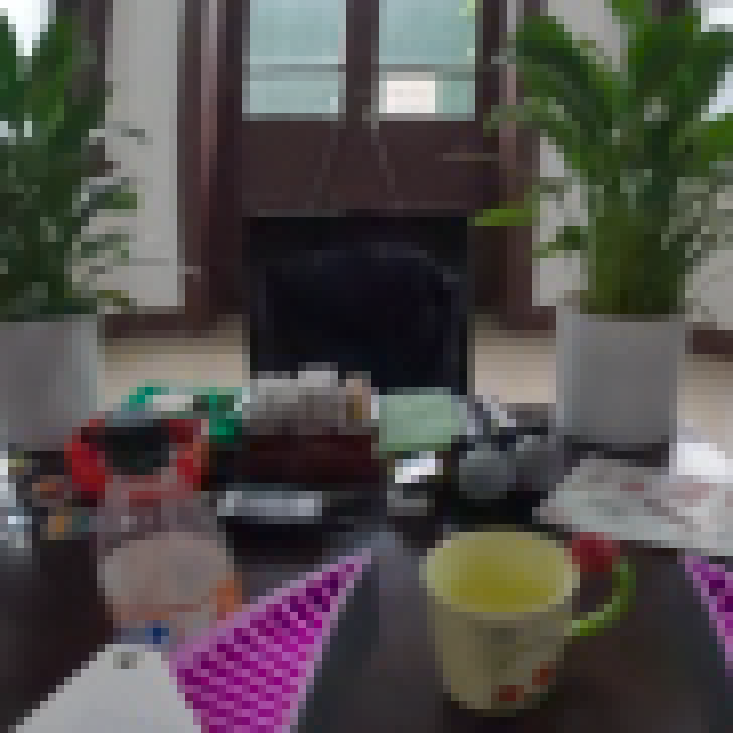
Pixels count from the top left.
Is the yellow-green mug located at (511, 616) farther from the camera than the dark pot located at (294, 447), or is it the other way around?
dark pot
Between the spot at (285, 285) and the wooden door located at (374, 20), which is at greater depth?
wooden door located at (374, 20)
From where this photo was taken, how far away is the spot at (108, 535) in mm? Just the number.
271
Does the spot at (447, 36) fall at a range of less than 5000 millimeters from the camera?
yes
